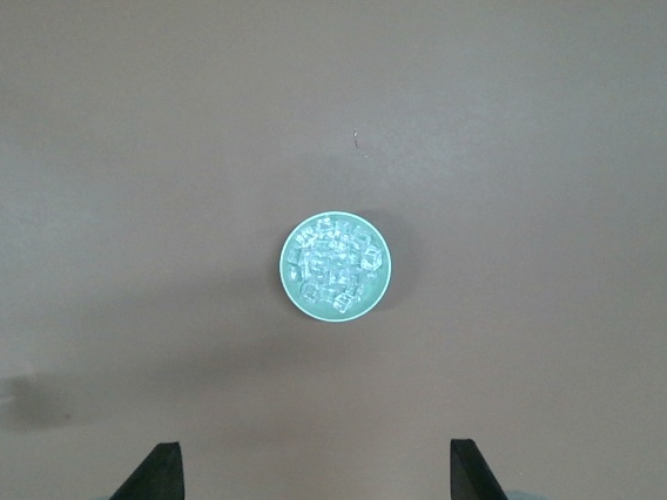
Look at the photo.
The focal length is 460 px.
**I need the bowl @ <284, 269> lined up with the gripper without moving the gripper. Should I move it left or right, as it appears in the image?**
Right

**Is the ice @ <334, 264> within reach for the gripper fingertips if they can only go 30 inches in a straight line? Return a boolean.**
True

**which way vertically in the image should the gripper go to back away from the bowl @ <284, 269>, down or up?**
Down

